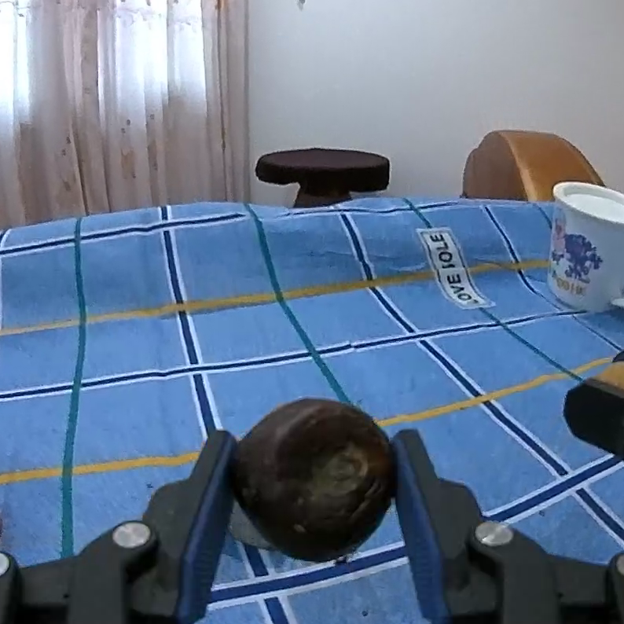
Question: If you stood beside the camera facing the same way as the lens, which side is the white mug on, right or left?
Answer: right

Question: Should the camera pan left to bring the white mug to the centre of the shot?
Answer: no

